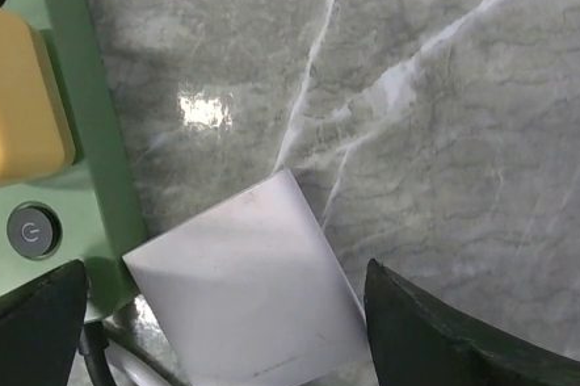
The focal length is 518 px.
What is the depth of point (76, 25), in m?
0.16
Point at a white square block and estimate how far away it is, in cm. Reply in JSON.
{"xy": [251, 293], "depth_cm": 14.2}
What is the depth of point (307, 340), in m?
0.14
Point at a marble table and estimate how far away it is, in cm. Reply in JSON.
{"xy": [469, 57], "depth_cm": 15.4}
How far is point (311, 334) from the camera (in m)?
0.14
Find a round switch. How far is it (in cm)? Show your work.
Pixel: (32, 231)
Opposite edges: (33, 203), (33, 259)
Size in the image = 259 − 203 = 56 px
True size ≈ 1.7 cm
Depth = focal length × true size / size in the image = 518 × 1.7 / 56 = 15.7 cm
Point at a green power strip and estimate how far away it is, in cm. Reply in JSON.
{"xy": [97, 182], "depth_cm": 15.0}
